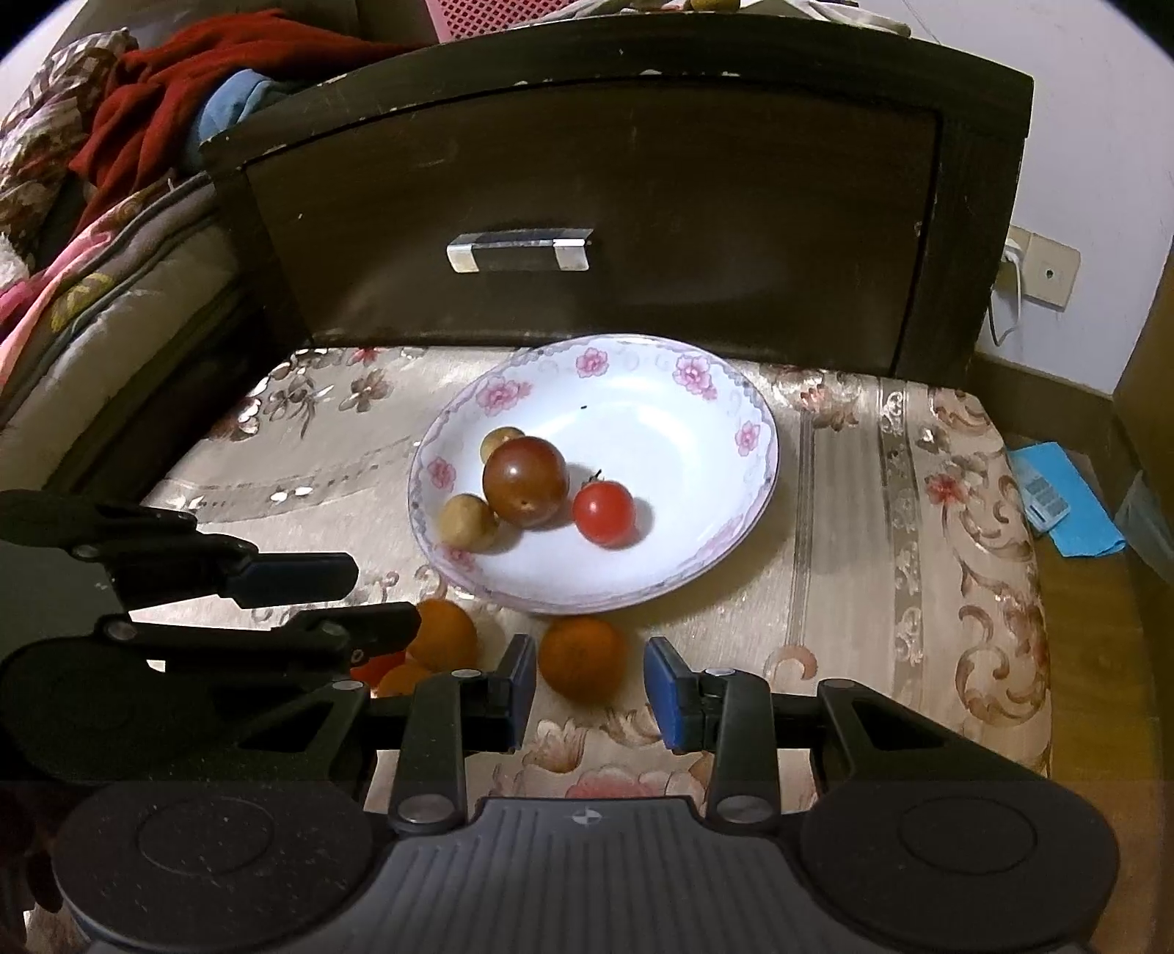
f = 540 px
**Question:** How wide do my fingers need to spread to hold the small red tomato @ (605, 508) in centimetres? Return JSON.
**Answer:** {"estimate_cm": 2.8}

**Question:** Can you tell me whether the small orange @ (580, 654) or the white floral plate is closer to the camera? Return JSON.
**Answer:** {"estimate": "small orange"}

